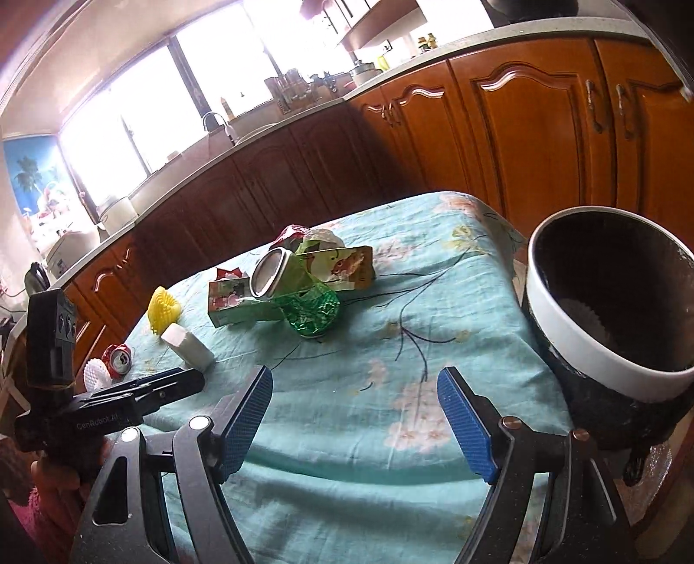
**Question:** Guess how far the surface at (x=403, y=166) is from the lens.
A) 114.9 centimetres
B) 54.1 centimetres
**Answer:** A) 114.9 centimetres

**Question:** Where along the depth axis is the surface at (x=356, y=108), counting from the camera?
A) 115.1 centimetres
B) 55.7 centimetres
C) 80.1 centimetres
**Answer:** A) 115.1 centimetres

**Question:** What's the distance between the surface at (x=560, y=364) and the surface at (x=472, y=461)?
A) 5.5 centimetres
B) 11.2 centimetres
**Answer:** B) 11.2 centimetres

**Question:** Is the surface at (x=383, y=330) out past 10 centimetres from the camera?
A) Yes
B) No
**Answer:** A) Yes

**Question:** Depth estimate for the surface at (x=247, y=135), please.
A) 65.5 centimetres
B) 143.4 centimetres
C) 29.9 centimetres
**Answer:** B) 143.4 centimetres

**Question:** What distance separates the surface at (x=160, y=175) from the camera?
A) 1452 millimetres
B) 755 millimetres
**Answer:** A) 1452 millimetres

